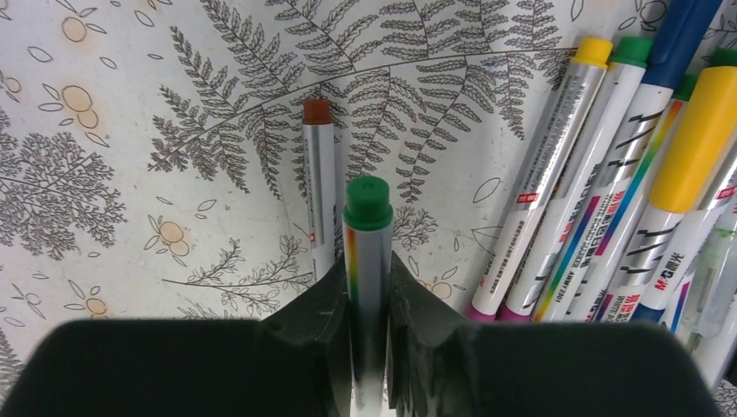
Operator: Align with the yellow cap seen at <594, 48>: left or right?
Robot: Right.
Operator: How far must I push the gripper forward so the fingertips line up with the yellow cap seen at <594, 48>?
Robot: Approximately 3cm.
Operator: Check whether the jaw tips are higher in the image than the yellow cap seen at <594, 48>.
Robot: No.
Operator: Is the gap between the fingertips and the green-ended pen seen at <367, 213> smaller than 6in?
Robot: Yes.
